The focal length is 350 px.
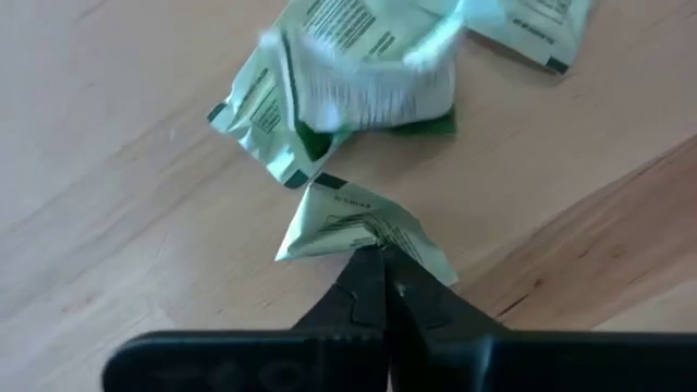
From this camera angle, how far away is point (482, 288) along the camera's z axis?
11.0 centimetres

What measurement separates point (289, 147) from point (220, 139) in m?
0.02

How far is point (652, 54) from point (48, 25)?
0.519 feet

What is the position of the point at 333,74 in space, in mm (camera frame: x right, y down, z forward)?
(-4, -32, 90)

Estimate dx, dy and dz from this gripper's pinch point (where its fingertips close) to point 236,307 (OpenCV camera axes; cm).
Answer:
(-4.6, 1.5, 0.2)

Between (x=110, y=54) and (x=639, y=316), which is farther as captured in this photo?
(x=639, y=316)

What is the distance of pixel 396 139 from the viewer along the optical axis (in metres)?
0.10

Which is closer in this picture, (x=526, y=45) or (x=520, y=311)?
(x=526, y=45)

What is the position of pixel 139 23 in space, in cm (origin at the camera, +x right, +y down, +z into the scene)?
(-5.4, -4.5, 9.0)

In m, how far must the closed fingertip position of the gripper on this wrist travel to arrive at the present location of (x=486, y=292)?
0.03

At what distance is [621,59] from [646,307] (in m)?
0.08

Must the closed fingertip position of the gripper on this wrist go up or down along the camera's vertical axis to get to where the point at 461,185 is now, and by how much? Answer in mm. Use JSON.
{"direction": "up", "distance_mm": 23}

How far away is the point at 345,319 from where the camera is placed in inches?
2.42

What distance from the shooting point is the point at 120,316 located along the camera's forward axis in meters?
0.11

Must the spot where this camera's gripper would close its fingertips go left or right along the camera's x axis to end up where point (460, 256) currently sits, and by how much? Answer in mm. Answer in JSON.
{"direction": "right", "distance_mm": 23}

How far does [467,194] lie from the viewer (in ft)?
0.34

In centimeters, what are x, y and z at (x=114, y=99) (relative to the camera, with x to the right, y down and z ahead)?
(-6.4, -2.7, 9.5)

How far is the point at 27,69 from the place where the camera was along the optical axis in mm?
92

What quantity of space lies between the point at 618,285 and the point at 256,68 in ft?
0.42

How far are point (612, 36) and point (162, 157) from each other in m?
0.13

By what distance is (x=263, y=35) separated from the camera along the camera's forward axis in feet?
0.30

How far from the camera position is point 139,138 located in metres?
0.10

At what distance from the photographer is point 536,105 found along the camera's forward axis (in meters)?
0.10
